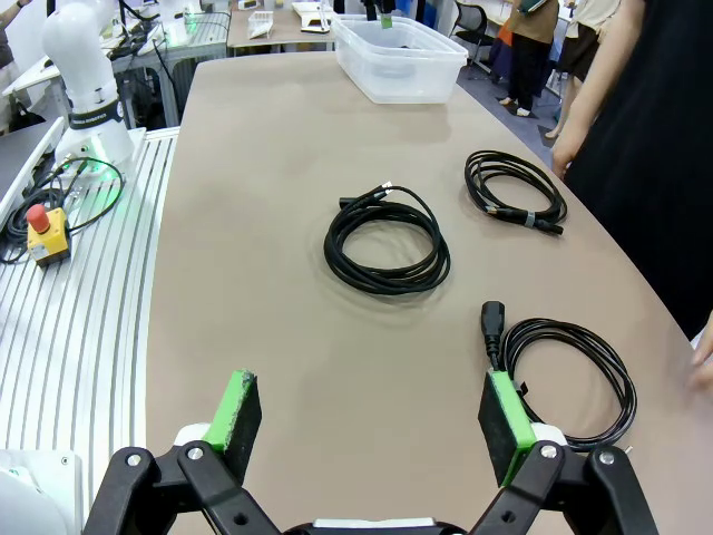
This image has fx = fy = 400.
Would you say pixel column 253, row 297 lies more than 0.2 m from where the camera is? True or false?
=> True
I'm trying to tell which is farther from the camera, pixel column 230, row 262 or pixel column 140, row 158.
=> Pixel column 140, row 158
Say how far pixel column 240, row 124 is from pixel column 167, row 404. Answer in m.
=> ~0.496 m
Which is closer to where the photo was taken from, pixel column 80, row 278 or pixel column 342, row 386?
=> Pixel column 342, row 386
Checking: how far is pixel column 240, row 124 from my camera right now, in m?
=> ~0.630 m
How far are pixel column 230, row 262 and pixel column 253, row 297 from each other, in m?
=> ~0.057 m
